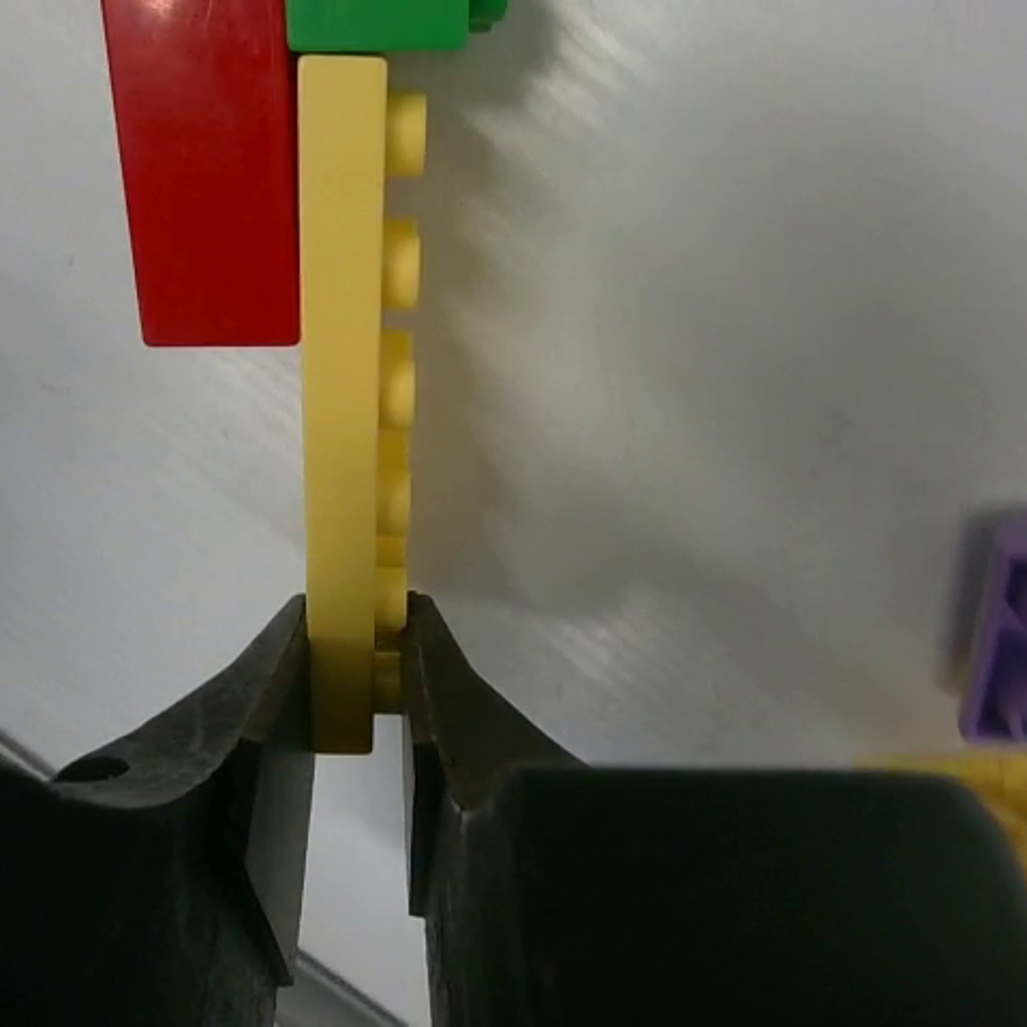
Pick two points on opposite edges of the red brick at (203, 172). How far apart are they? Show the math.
Physical span: about 1.9 cm
Endpoints: (124, 174), (299, 171)
Apparent span = sqrt((299 - 124)^2 + (174 - 171)^2) = 175 px
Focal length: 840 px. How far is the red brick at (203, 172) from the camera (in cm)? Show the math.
Distance = focal length * physical span / apparent span = 840 * 1.9 / 175 = 9.1 cm
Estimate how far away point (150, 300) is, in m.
0.10
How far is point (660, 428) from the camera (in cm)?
13.6
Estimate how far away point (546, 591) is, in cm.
15.1
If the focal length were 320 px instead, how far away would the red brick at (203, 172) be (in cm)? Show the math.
Distance = focal length * physical span / apparent span = 320 * 1.9 / 175 = 3.5 cm
